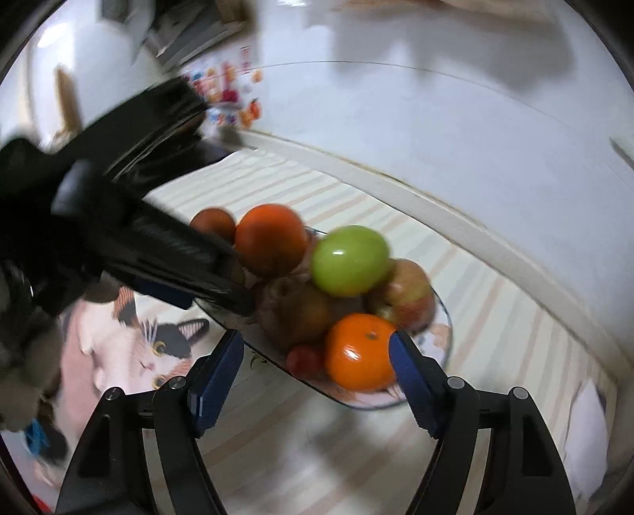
The distance of the plate at pixel (444,349) from the mandarin at pixel (363,351) is about 7.7 centimeters.
Measured from the camera, the closer of the plate at pixel (444,349) and pixel (413,135) is the plate at pixel (444,349).
Pixel (144,318) is at a depth of 20.2 centimeters.
